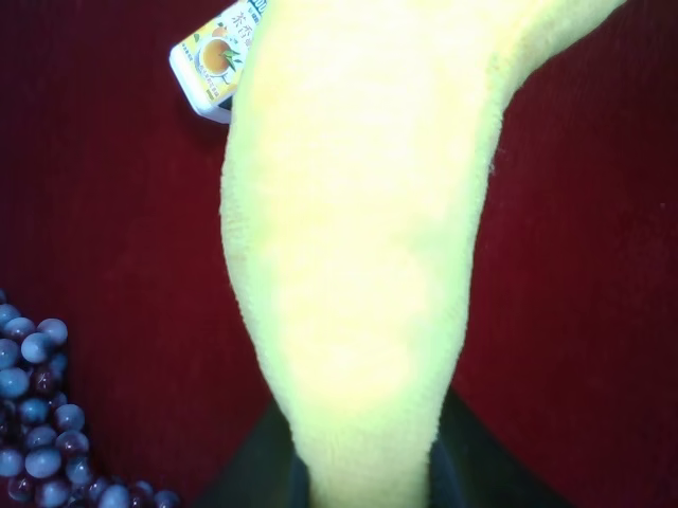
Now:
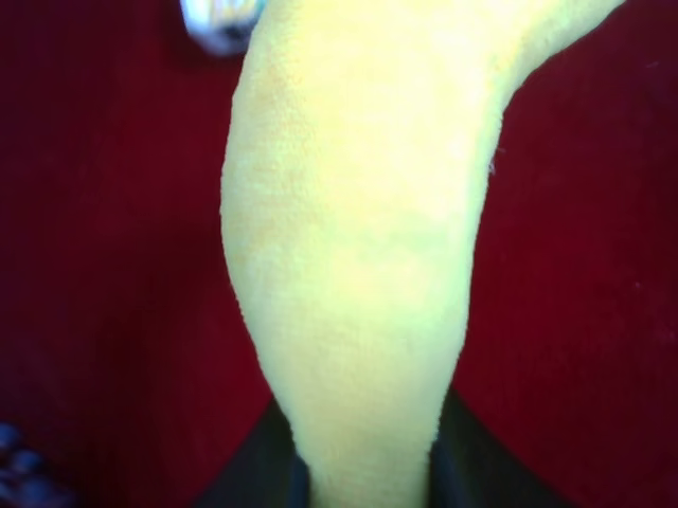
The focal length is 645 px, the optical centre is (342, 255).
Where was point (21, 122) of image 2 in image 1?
[106, 242]
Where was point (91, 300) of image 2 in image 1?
[202, 366]
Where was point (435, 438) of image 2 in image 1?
moved
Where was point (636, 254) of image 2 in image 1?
[652, 175]
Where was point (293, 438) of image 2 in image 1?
moved
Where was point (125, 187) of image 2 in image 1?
[198, 267]
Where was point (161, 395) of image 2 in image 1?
hidden
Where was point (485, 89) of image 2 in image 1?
moved
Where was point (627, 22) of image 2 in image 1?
out of view
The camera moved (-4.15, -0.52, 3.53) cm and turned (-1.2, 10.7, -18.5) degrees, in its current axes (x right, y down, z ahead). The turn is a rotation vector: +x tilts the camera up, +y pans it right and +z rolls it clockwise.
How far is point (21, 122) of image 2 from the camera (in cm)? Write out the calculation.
In image 1: (106, 242)
Lens distortion: small
With the camera's turn undone = (106, 242) rotated by (1.2, -10.7, 18.5) degrees = (-20, 125)
Shift in x = -20 - 21 = -41 px
Pixels from centre = -20 - 342 = -362 px
Depth = (focal length * move right - pixels from centre * move ahead) / shift = (645 * (-4.15) - (-362) * 3.53) / (-41) = (-2676.75 - (-1277.86)) / (-41) = -1398.89 / (-41) = 34.1 cm
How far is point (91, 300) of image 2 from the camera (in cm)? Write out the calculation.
In image 1: (202, 366)
Lens distortion: small
With the camera's turn undone = (202, 366) rotated by (1.2, -10.7, 18.5) degrees = (43, 286)
Shift in x = 43 - 91 = -48 px
Pixels from centre = 43 - 342 = -299 px
Depth = (focal length * move right - pixels from centre * move ahead) / shift = (645 * (-4.15) - (-299) * 3.53) / (-48) = (-2676.75 - (-1055.47)) / (-48) = -1621.28 / (-48) = 33.8 cm
